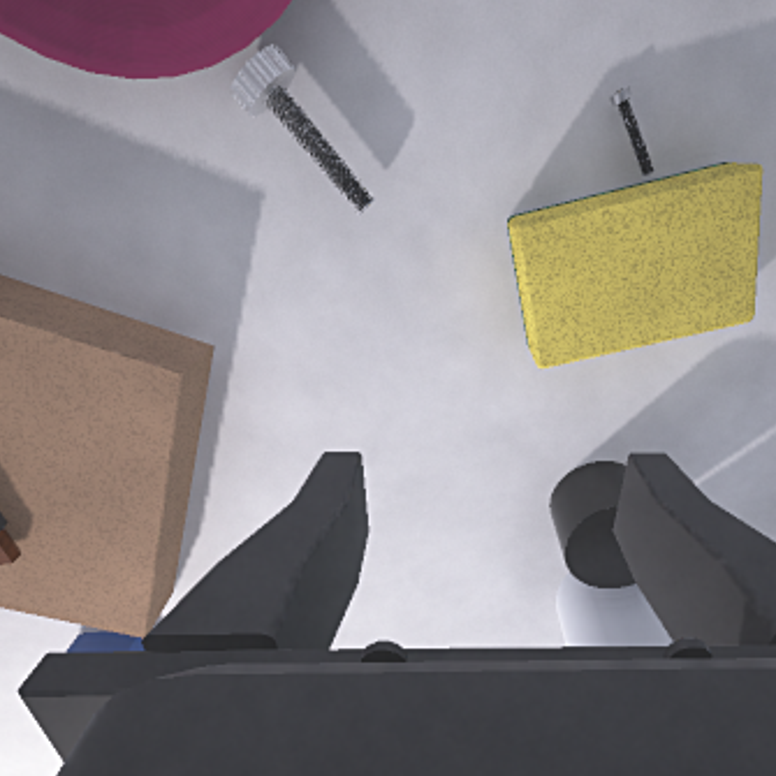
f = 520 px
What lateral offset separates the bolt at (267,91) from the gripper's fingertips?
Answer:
That's 74 mm left.
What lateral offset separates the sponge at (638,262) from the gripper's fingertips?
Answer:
That's 68 mm right.
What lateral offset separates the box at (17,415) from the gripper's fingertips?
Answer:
That's 198 mm left.
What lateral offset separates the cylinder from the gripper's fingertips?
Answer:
That's 61 mm right.
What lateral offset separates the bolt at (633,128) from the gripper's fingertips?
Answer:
That's 65 mm right.
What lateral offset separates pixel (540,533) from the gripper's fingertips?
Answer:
That's 45 mm right.
